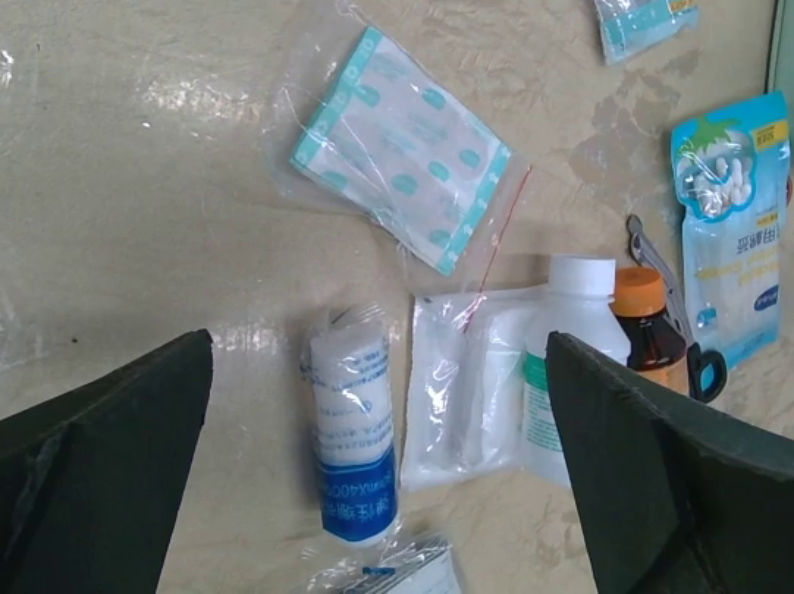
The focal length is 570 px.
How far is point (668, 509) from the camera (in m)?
0.081
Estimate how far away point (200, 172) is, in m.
0.202
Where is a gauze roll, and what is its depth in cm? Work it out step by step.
Position in the image: (352, 440)
Edges: (343, 311), (357, 543)
Apparent size = √((357 − 343)² + (543 − 311)²) = 232 px
Physical size ≈ 9.0 cm
Distance from the camera = focal length × physical size / apparent size = 570 × 9.0 / 232 = 22.1 cm
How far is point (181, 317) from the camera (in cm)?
20.6
